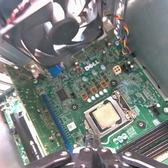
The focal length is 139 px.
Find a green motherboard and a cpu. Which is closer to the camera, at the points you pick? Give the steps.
Green motherboard: at (77, 89), depth: about 24.2 cm
Cpu: at (107, 115), depth: about 21.8 cm
Comparison: 21.8 < 24.2
Closer: cpu
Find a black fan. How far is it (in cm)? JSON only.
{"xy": [65, 29], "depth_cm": 14.7}
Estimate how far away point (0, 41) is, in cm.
15.2
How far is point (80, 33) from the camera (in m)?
0.190
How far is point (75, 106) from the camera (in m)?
0.236
